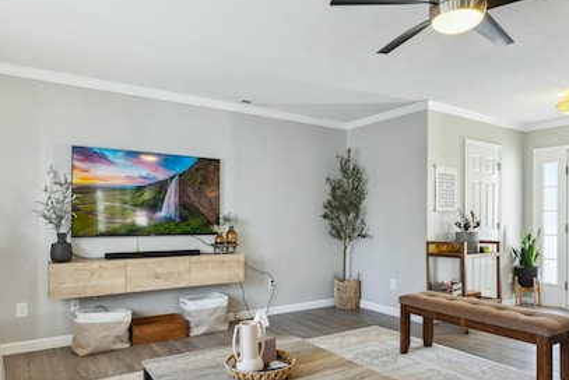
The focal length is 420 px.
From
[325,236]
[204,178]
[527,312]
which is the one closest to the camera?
[527,312]

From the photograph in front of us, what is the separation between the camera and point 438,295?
11.2 feet

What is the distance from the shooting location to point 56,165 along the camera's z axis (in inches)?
147

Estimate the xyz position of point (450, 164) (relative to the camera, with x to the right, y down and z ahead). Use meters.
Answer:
(1.91, -0.29, 4.79)

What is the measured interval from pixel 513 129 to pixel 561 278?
2.06 m

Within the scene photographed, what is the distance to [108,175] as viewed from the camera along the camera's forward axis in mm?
3903

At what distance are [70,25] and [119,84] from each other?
117 centimetres

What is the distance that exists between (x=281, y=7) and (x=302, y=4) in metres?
0.13

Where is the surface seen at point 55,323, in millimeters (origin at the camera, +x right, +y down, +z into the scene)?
(-2029, 1188, 3627)

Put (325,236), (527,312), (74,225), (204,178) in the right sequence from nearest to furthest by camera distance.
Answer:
(527,312) < (74,225) < (204,178) < (325,236)

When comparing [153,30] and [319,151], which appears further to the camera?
[319,151]

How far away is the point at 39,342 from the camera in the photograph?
3544 mm

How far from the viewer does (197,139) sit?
4.50m

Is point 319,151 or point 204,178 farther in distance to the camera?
point 319,151

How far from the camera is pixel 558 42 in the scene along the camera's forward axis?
3096 millimetres

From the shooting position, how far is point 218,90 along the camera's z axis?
4.24 meters

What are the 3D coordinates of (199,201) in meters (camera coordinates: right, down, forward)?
(-0.90, 0.14, 4.40)

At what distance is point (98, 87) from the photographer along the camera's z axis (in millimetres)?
3967

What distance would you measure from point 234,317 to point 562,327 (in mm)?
3077

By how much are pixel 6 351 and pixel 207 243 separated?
1.98m

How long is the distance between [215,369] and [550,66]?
359 centimetres

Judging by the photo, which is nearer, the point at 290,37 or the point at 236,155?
the point at 290,37

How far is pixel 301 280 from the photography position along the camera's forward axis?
16.8 feet
